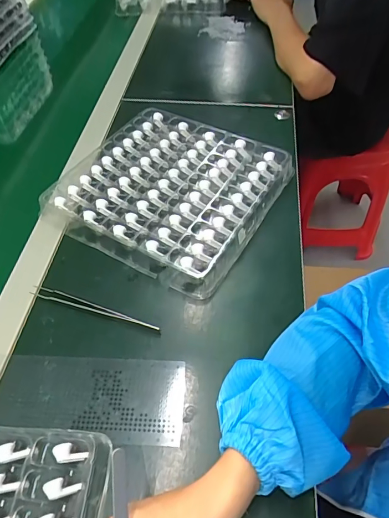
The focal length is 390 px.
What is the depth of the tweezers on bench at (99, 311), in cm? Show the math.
Opposite edges: (37, 292), (157, 326)
True size ~ 13.6 cm
Size in pixels = sqrt((157 - 37)**2 + (326 - 292)**2) = 125 px
Depth = focal length * true size / size in pixels = 390 * 13.6 / 125 = 42.4 cm
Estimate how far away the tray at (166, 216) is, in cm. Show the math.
Opposite edges: (60, 177), (233, 265)
True size ~ 26.0 cm
Size in pixels = sqrt((233 - 60)**2 + (265 - 177)**2) = 194 px
Depth = focal length * true size / size in pixels = 390 * 26.0 / 194 = 52.3 cm
